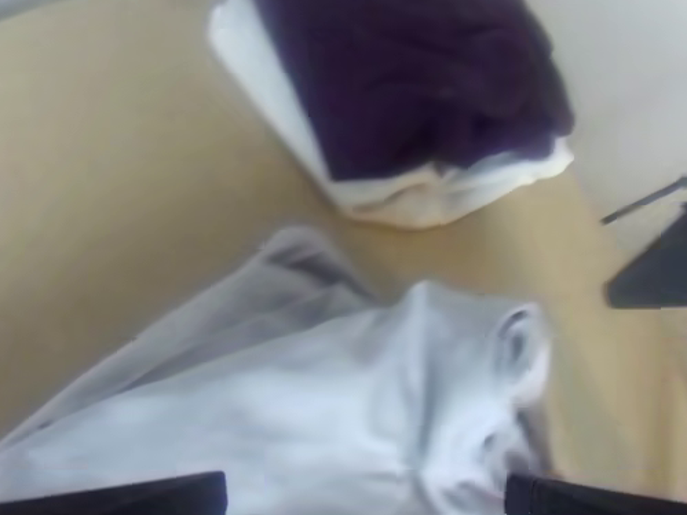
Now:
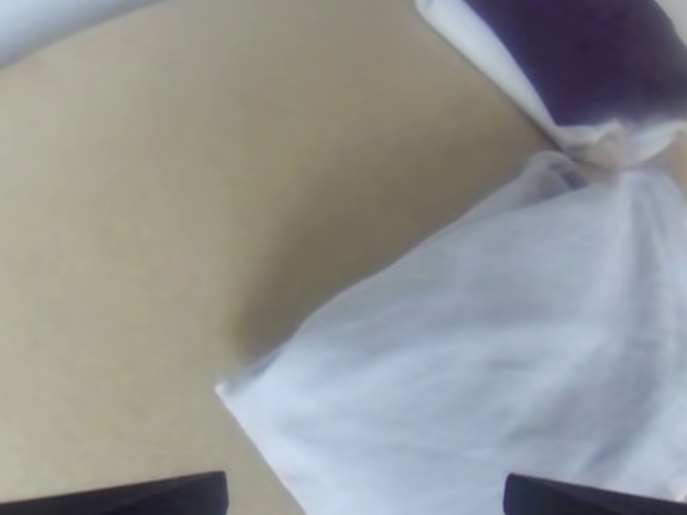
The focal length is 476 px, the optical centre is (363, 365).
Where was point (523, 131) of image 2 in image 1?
[291, 192]
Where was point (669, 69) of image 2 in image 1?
[525, 99]
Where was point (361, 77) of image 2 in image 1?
[96, 142]
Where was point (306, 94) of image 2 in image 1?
[26, 174]
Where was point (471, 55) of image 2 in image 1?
[253, 94]
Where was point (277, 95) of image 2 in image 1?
out of view
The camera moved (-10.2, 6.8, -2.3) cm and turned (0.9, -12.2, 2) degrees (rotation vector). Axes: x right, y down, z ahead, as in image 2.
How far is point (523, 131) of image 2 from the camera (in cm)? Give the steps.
Same point in image 1: (291, 192)
Lens distortion: too large to triangulate
Estimated depth ≈ 29.6 cm
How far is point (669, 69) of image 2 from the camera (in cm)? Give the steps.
Same point in image 1: (525, 99)
Lens distortion: too large to triangulate
Estimated depth ≈ 29.7 cm
